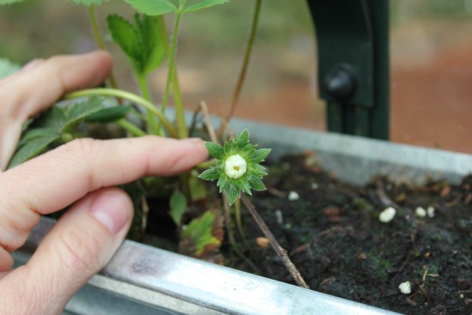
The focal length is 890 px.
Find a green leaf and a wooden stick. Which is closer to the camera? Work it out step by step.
Green leaf: pixel (139, 41), depth: about 51.5 cm
Wooden stick: pixel (275, 243), depth: about 43.2 cm
Depths: 43.2 < 51.5
Closer to the camera: wooden stick
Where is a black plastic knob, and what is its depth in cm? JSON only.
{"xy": [340, 84], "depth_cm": 56.6}
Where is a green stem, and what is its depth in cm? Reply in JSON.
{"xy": [174, 83], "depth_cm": 50.1}
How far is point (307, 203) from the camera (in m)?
0.534
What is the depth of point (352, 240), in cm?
48.3
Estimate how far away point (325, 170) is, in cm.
57.2
